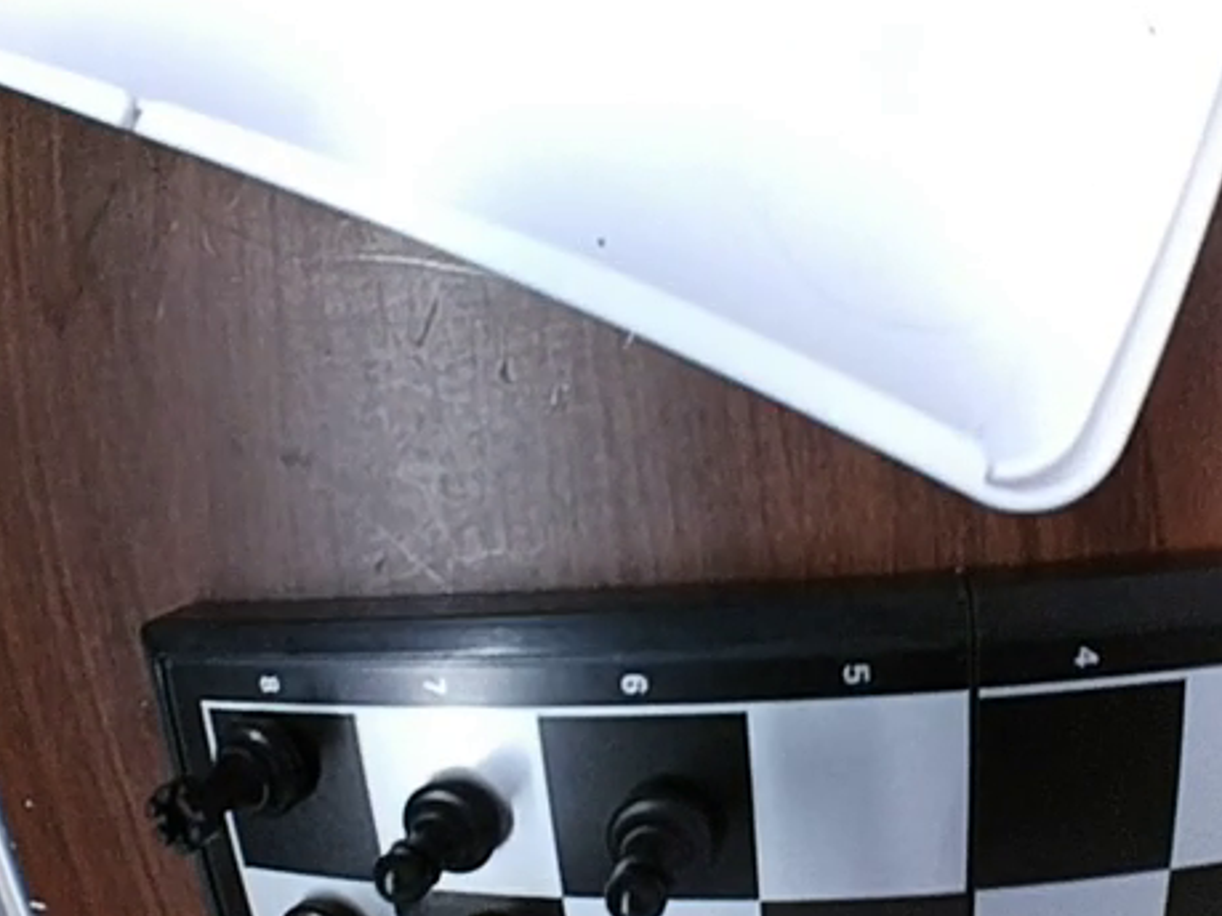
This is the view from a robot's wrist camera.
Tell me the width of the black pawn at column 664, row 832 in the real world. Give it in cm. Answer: 1.3 cm
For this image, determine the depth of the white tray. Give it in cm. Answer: 12.5 cm
